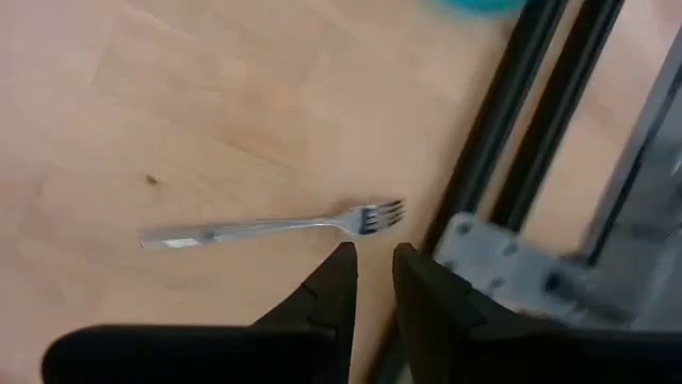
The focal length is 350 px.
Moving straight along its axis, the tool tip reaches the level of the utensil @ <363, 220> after 13 cm.
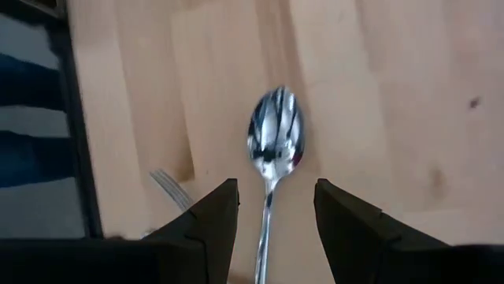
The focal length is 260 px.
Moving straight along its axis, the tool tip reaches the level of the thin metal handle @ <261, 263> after 5 cm.
